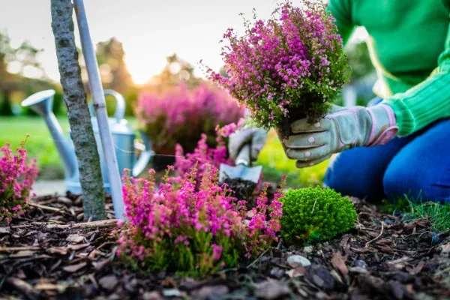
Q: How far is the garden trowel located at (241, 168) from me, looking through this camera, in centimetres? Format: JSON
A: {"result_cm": 131.5}
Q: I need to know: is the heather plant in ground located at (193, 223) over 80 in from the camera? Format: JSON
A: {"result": false}
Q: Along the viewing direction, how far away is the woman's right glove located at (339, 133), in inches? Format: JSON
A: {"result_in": 43.5}
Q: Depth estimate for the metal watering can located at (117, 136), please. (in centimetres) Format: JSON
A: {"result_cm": 147.1}
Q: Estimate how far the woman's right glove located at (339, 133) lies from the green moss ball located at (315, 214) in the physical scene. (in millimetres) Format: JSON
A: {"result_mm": 173}
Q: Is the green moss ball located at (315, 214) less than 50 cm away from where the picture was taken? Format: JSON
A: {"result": false}
